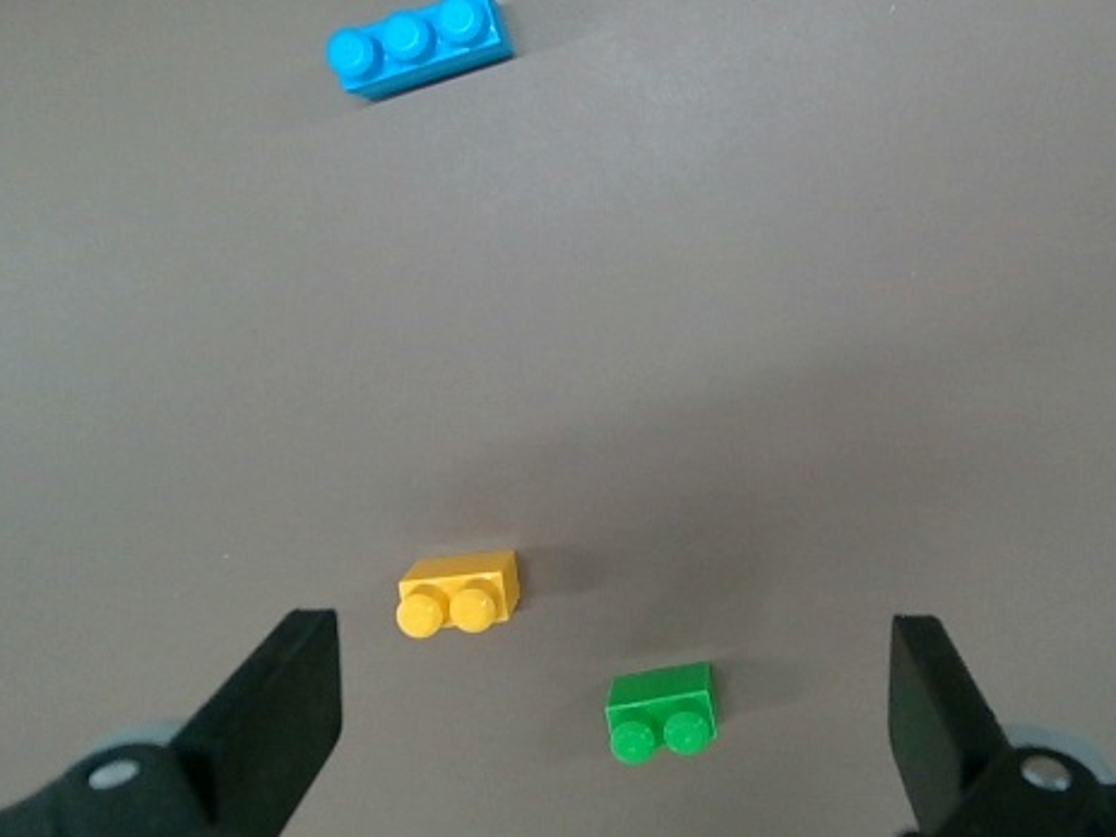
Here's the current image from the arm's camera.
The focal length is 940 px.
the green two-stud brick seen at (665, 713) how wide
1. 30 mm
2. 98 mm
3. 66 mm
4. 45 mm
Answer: 3. 66 mm
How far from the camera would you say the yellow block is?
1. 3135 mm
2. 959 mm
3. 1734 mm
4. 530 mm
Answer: 4. 530 mm
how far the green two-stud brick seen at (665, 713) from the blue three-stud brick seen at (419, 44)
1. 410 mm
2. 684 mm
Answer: 1. 410 mm
